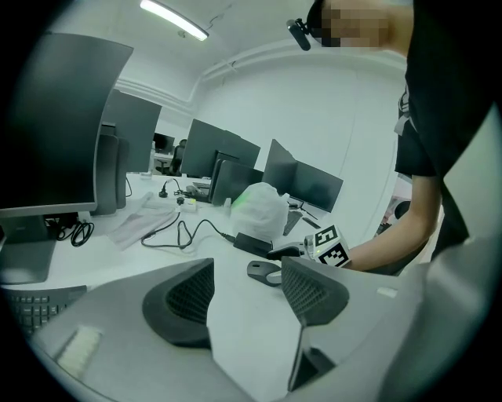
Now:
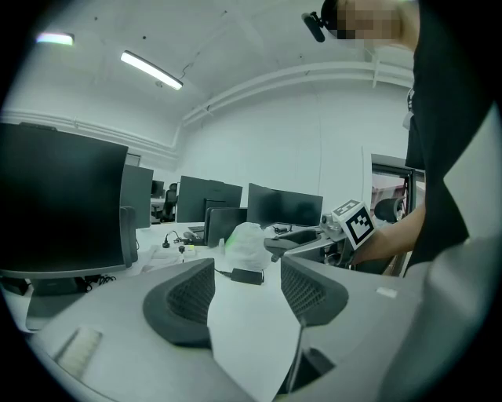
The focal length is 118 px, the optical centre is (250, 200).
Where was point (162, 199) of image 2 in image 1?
[171, 155]
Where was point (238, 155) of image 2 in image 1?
[259, 117]
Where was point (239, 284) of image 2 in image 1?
[243, 252]
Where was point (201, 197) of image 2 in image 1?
[213, 149]
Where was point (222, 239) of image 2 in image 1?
[229, 198]
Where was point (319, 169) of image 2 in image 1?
[346, 151]
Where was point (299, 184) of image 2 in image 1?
[320, 161]
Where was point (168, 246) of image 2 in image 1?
[165, 195]
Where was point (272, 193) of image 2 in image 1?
[291, 163]
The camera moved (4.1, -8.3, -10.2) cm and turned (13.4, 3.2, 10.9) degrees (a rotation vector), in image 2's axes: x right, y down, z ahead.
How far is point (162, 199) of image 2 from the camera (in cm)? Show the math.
In image 1: (171, 155)
Lens distortion: too large to triangulate
Depth by eye ≈ 271.7 cm
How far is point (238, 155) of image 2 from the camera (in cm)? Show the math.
In image 1: (259, 117)
Lens distortion: too large to triangulate
Depth by eye ≈ 195.1 cm
